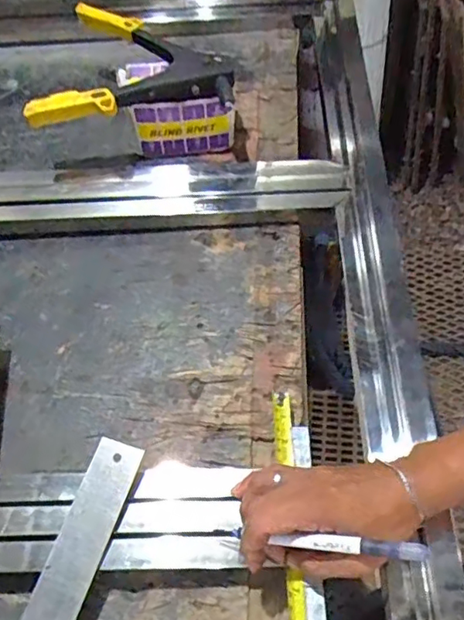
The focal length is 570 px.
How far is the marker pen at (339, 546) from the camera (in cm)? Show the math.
Edges: (270, 538), (428, 553)
Real size across the line of sight ≈ 11.7 cm
Size in the image = √((428 - 270)² + (553 - 538)²) = 159 px
Depth = focal length · real size / size in the image = 570 · 11.7 / 159 = 41.9 cm
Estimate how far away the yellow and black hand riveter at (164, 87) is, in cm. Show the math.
Edges: (23, 107), (233, 83)
Real size across the line of sight ≈ 26.6 cm
Size in the image = √((233 - 23)² + (107 - 83)²) = 211 px
Depth = focal length · real size / size in the image = 570 · 26.6 / 211 = 71.9 cm
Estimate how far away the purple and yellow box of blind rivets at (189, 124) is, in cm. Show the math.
Edges: (135, 132), (234, 122)
Real size across the line of sight ≈ 12.7 cm
Size in the image = √((234 - 135)² + (132 - 122)²) = 100 px
Depth = focal length · real size / size in the image = 570 · 12.7 / 100 = 72.4 cm
